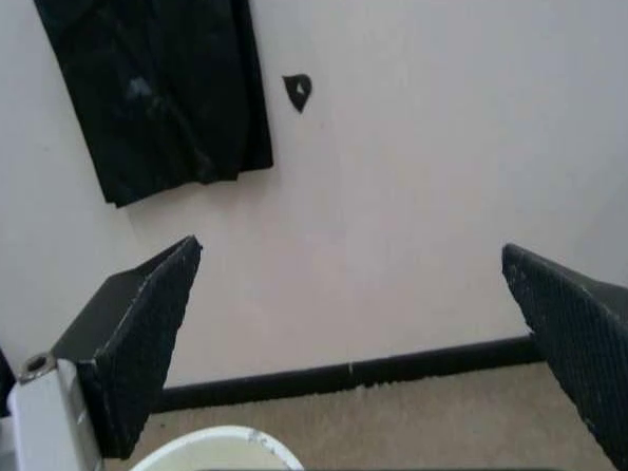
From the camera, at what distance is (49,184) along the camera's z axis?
63.0cm

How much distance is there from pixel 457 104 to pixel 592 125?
0.234m

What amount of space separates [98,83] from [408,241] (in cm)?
56.5

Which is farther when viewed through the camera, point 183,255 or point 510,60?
point 510,60

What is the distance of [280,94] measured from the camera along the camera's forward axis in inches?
22.72

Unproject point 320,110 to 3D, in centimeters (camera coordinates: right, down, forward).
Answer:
(1.1, -15.9, 58.4)

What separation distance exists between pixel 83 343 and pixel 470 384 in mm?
771

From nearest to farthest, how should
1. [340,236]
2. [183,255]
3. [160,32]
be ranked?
[183,255]
[160,32]
[340,236]

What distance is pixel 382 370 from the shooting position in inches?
29.29

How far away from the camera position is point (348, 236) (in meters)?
0.657

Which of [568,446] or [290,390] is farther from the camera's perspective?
[290,390]

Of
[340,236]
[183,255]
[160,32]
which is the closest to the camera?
[183,255]

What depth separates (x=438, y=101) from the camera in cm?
57.6

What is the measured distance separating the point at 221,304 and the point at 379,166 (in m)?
0.381

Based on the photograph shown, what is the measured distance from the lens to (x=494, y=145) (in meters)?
0.598

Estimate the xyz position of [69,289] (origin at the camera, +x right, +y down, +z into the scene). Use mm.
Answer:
(-514, 86, 703)

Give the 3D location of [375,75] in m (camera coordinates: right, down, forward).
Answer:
(0.100, -0.197, 0.565)

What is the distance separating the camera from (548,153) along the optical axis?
0.600 meters

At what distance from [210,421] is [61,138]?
1.709 feet

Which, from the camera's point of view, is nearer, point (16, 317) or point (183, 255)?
point (183, 255)

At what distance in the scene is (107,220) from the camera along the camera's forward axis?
0.652 meters

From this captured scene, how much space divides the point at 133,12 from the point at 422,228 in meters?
0.547

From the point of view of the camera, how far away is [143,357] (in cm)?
8.1
